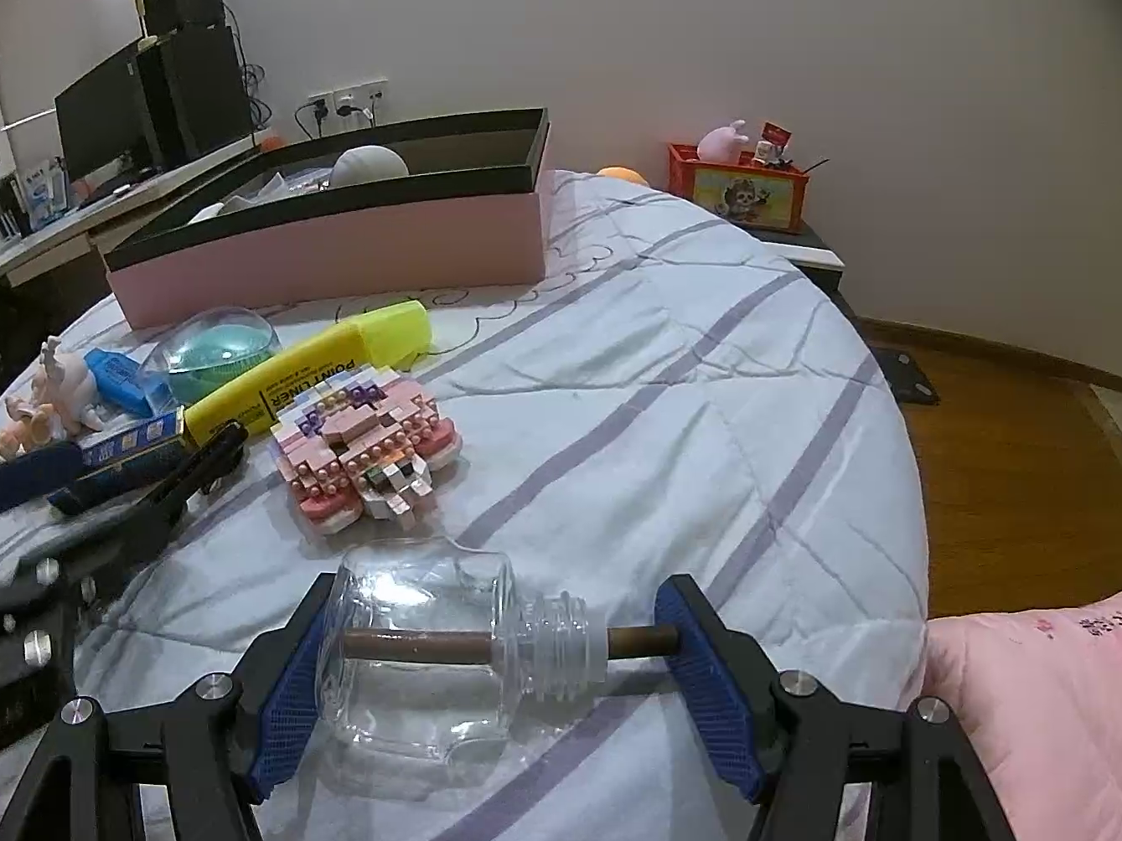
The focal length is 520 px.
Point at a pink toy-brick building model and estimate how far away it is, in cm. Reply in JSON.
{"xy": [365, 438], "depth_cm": 13.9}
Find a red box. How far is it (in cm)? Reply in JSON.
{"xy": [756, 196], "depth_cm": 100.2}
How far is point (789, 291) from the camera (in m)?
0.216
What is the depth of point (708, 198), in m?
1.037
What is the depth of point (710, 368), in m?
0.176
